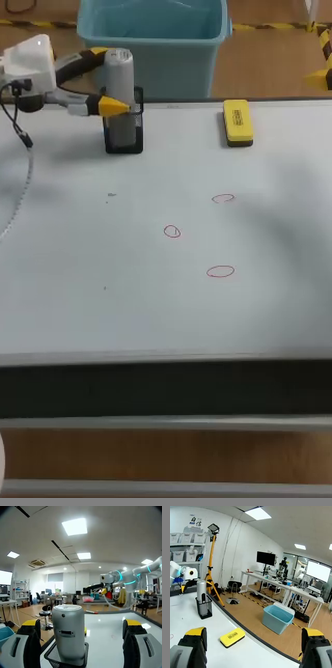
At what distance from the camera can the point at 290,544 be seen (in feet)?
13.560

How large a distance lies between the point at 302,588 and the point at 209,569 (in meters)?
2.466

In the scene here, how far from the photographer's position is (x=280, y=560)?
549.1 centimetres

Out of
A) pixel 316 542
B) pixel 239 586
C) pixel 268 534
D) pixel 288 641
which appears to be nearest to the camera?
pixel 288 641

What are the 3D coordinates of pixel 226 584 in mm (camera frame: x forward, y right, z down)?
(2957, -903, -86)

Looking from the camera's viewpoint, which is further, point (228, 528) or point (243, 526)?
point (243, 526)

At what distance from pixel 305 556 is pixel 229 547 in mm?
4776

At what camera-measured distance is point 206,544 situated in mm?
2014

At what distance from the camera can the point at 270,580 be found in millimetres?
2014

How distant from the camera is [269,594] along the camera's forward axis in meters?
3.198

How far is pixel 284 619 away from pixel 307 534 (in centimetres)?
315.6

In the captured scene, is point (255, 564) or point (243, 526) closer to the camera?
point (243, 526)

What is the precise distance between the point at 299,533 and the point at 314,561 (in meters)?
2.770

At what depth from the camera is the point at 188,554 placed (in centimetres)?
133.4

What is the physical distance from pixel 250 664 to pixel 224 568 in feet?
9.241

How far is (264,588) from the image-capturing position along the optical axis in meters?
3.878

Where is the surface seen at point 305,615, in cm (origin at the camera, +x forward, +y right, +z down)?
(187.7, 150.9, 77.1)

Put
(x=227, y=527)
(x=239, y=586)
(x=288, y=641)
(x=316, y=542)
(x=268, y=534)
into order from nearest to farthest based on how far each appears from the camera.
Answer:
(x=288, y=641), (x=239, y=586), (x=227, y=527), (x=316, y=542), (x=268, y=534)

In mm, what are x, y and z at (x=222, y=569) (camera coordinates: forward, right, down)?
(2696, -950, -593)

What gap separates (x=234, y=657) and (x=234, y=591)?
5.606ft

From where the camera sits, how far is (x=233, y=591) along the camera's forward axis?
6.179 ft

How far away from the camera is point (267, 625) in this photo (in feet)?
4.702

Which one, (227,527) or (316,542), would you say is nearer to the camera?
(227,527)
